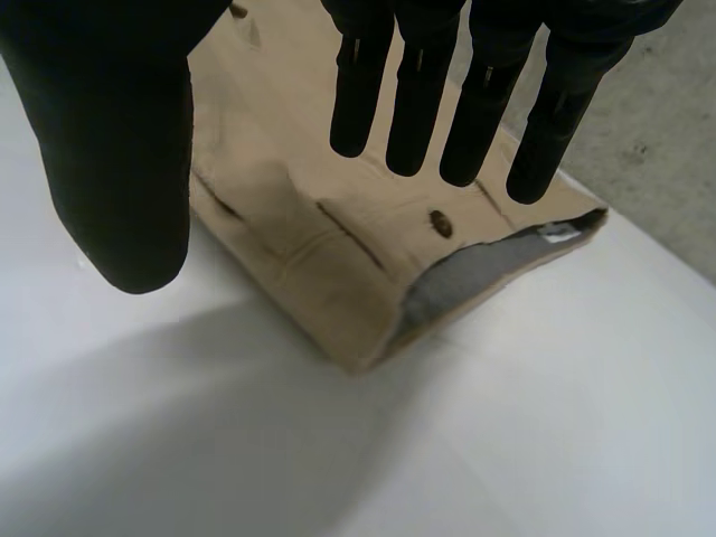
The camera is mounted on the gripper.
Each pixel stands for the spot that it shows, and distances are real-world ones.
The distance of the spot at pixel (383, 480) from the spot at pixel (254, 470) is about 0.04 m.
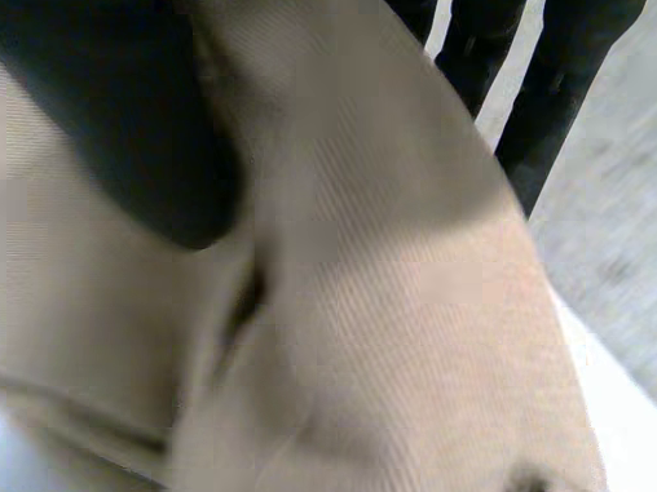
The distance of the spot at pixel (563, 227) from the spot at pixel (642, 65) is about 0.19 m.
